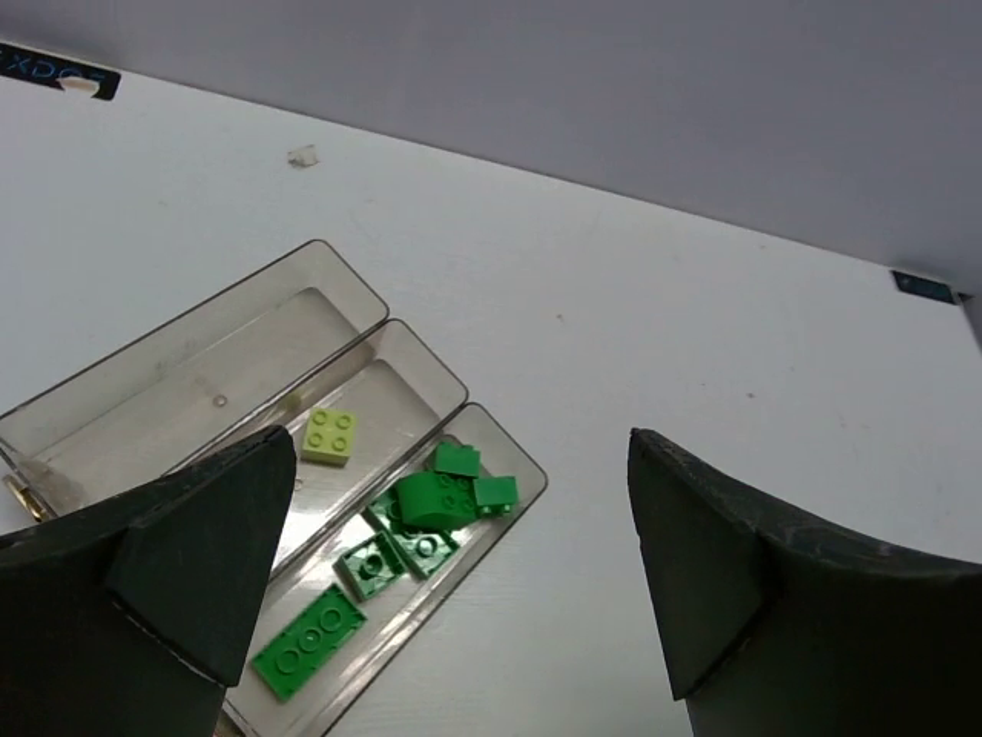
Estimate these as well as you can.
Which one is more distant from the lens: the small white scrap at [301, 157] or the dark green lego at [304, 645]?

The small white scrap.

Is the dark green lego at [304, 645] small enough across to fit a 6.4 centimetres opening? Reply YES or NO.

YES.

